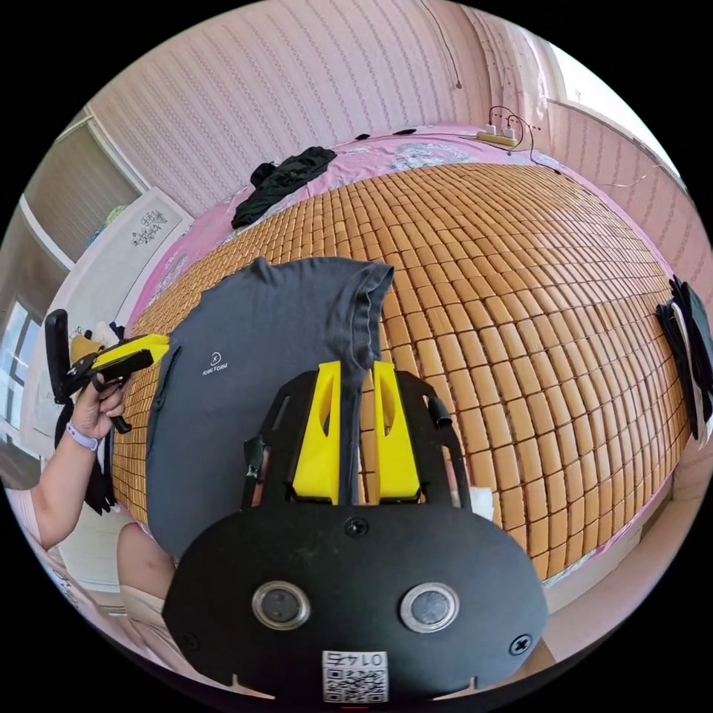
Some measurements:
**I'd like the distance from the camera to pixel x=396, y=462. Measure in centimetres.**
6.5 centimetres from the camera.

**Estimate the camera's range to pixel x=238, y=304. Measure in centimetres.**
Pixel x=238, y=304 sits about 30.9 centimetres away.

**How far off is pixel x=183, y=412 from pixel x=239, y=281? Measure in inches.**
Approximately 9.9 inches.

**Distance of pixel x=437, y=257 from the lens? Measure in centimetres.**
The depth is 22.8 centimetres.

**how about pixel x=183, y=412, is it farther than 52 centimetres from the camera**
No

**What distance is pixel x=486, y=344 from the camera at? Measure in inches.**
Around 6.6 inches.

